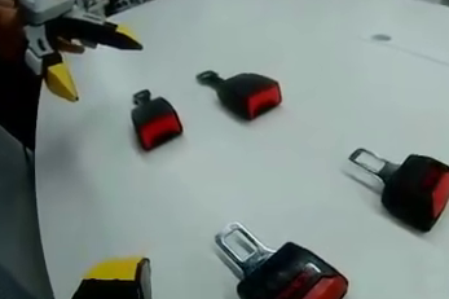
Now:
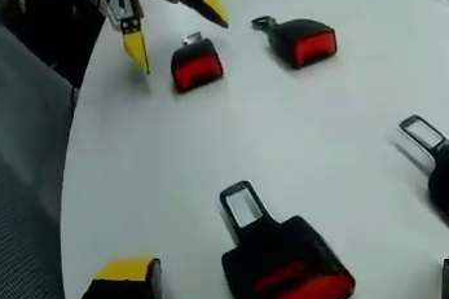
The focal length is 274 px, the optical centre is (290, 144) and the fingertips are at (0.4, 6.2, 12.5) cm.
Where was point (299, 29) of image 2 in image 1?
[247, 84]
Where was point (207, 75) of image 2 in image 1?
[168, 133]
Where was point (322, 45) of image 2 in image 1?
[269, 97]
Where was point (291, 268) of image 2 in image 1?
[299, 280]
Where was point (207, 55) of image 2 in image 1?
[166, 114]
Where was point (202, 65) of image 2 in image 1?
[162, 124]
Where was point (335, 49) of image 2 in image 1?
[280, 99]
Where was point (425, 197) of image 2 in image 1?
[379, 210]
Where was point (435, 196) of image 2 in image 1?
[388, 207]
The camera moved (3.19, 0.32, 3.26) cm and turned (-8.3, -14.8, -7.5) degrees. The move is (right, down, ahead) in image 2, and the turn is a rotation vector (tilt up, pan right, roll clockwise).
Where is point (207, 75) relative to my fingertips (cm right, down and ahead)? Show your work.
In image 1: (168, 133)
Lens distortion: too large to triangulate
Depth ≈ 26.5 cm
Right of the camera ≈ -8.5 cm
Down from the camera ≈ -7.1 cm
Offset = (right, down, depth) − fingertips = (-8.5, -7.1, 26.5) − (0.4, 6.2, 12.5) = (-8.9, -13.3, 14.0) cm
Between the fingers? no
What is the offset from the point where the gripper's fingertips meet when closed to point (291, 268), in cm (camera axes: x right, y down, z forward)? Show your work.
In image 1: (299, 280)
Lens distortion: large, but it mostly cancels out here
Corrected for the turn = (299, 280) rotated by (8.3, 14.8, 7.5) degrees = (354, 242)
Disparity in x = 354 − 291 = 63 px
Pixels from centre = 354 − 290 = 64 px
Depth = (focal length × move right − pixels from centre × move ahead) ÷ disparity = (274 × 3.19 − 64 × 3.26) ÷ 63 = (874.06 − 208.64) ÷ 63 = 665.42 ÷ 63 = 10.6 cm
Right of the camera ≈ 0.0 cm
Down from the camera ≈ 5.2 cm
Offset = (right, down, depth) − fingertips = (0.0, 5.2, 10.6) − (0.4, 6.2, 12.5) = (-0.4, -1.0, -1.9) cm
Between the fingers? maybe
